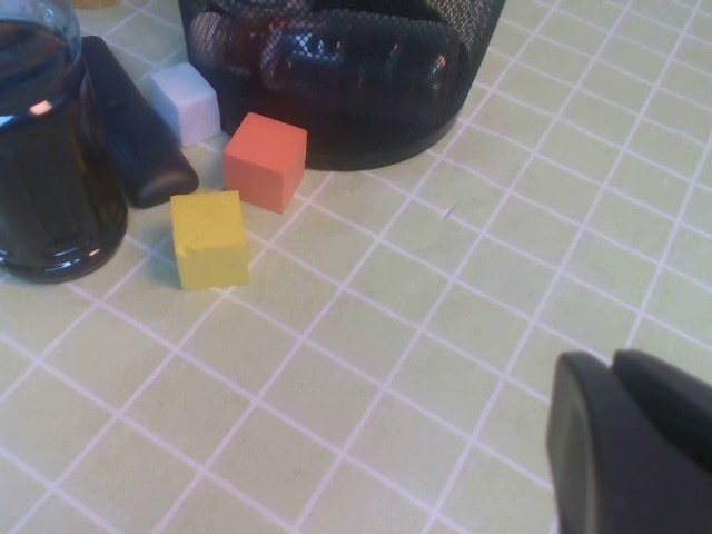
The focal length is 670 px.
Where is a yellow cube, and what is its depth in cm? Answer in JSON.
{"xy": [208, 230], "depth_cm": 34.0}
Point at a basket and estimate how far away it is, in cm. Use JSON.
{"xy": [372, 75], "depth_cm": 39.1}
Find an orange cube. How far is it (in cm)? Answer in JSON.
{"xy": [265, 152], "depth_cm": 37.5}
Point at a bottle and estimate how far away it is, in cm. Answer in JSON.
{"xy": [62, 205], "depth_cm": 31.6}
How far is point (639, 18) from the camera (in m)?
0.543
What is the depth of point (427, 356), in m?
0.351
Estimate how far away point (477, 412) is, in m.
0.336
